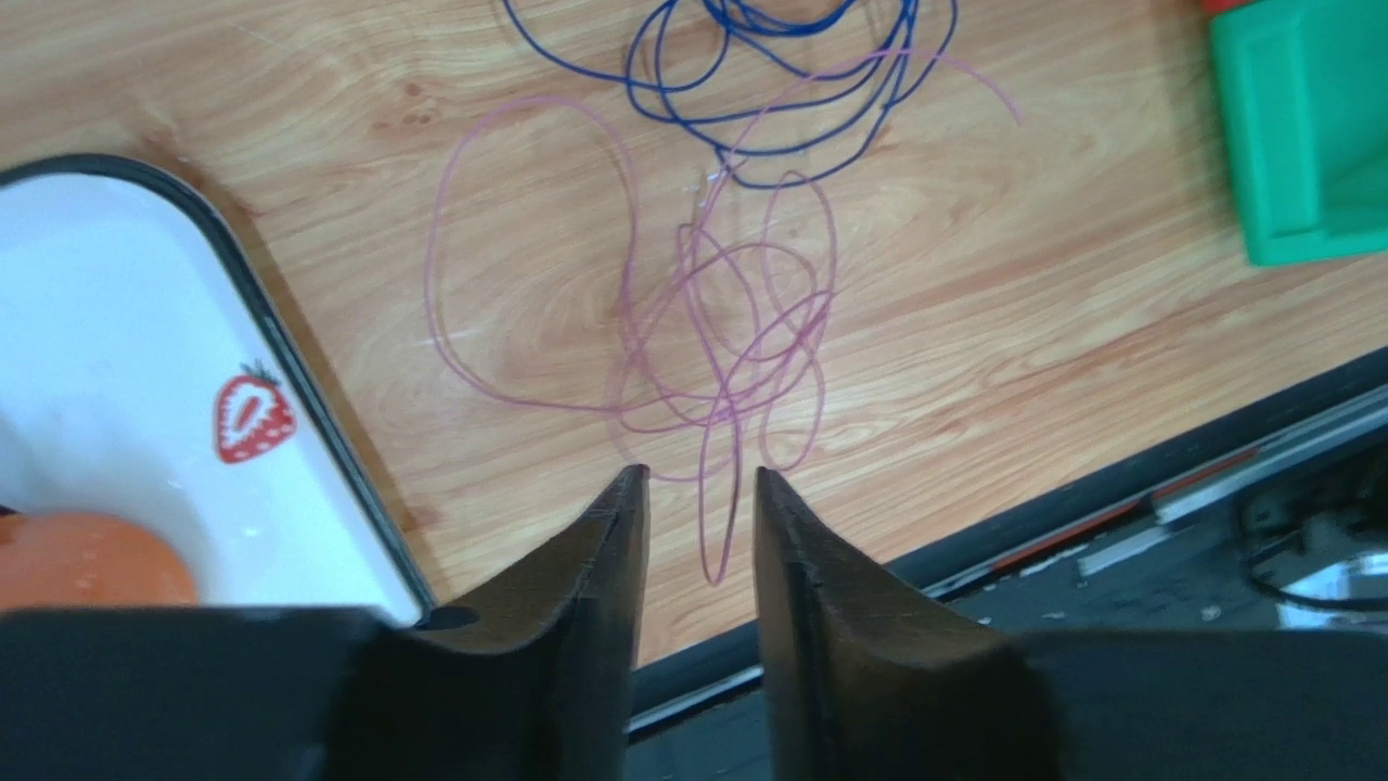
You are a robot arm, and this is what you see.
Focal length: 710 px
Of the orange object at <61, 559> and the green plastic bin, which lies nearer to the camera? For the orange object at <61, 559> versus the green plastic bin, closer to the camera is the orange object.
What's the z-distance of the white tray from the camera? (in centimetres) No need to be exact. Seen from the camera, the white tray lies at a depth of 27 centimetres.
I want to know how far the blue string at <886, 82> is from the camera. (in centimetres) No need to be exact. From the viewpoint of this photo, the blue string at <886, 82> is 31 centimetres away.
